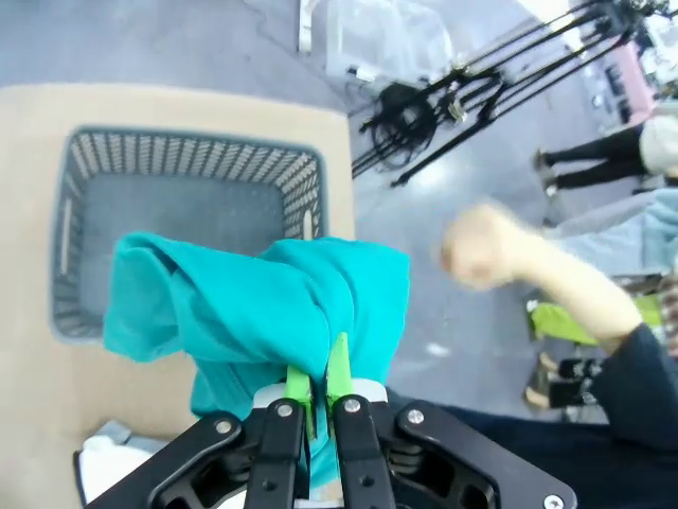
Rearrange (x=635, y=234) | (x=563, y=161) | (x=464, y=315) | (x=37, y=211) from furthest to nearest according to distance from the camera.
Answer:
(x=563, y=161) > (x=464, y=315) > (x=635, y=234) > (x=37, y=211)

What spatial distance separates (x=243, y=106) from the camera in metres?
0.550

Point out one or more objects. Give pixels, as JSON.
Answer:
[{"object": "teal-green shirt", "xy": [255, 302]}]

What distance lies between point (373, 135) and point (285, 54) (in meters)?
0.572

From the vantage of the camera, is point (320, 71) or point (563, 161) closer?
point (320, 71)

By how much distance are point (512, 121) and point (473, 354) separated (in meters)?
1.653

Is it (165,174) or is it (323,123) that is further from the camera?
(323,123)

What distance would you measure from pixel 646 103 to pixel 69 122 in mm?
4673

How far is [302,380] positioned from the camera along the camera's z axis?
0.388 ft

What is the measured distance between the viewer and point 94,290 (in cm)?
42.1

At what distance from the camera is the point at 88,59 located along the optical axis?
46.64 inches

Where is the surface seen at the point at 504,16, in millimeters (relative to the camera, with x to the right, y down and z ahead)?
(1515, -2244, 2780)

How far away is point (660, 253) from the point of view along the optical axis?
1158 millimetres

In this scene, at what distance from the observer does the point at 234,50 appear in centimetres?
149.4

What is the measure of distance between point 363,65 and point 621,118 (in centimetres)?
388.1

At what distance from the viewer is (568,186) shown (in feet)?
8.060

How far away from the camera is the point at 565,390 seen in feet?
6.614

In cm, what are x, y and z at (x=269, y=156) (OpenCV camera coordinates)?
(-8.4, -13.0, 45.4)
